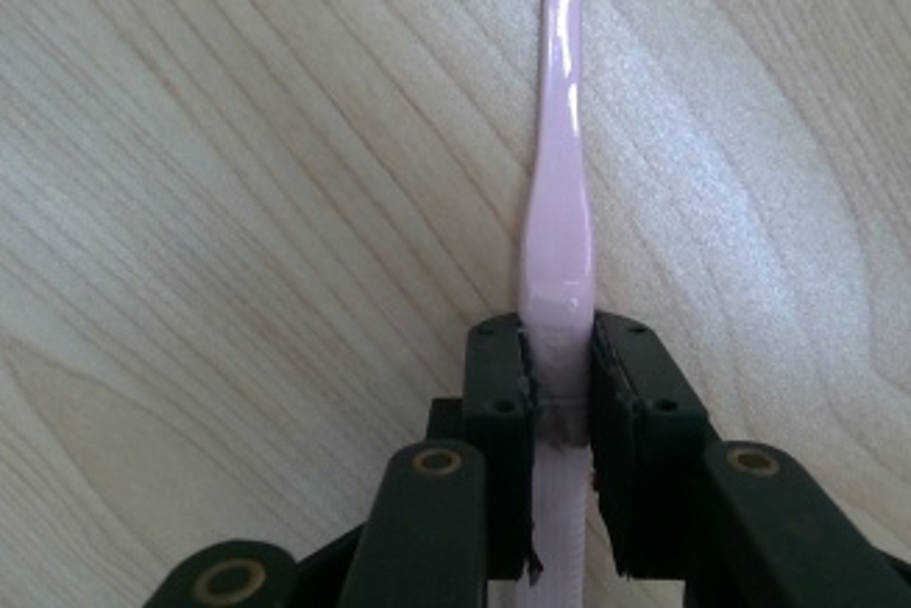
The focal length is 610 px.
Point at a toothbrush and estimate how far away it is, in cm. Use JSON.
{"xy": [555, 174], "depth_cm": 10.2}
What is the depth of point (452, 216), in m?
0.105
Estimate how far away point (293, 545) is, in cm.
12.1
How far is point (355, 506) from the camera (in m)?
0.119
